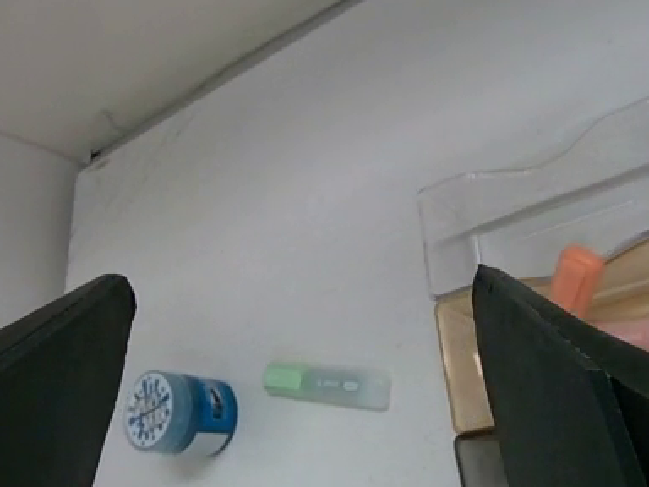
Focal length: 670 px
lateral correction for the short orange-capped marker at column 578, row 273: right
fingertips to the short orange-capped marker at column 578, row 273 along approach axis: 119 mm
